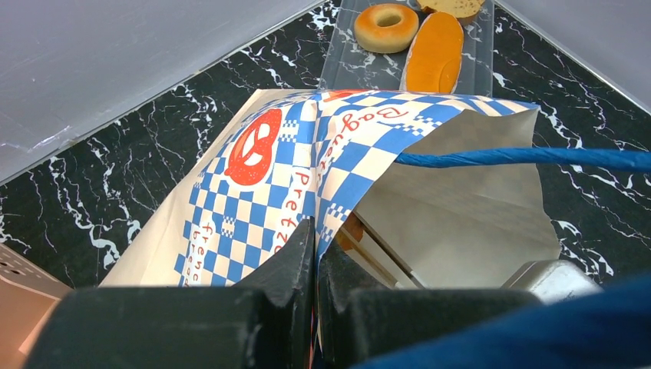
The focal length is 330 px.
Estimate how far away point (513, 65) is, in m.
0.500
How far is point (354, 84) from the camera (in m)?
0.506
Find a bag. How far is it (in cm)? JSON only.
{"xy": [297, 161], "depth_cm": 15.4}
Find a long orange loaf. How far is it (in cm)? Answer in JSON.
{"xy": [432, 67], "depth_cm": 44.7}
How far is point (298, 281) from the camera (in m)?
0.083
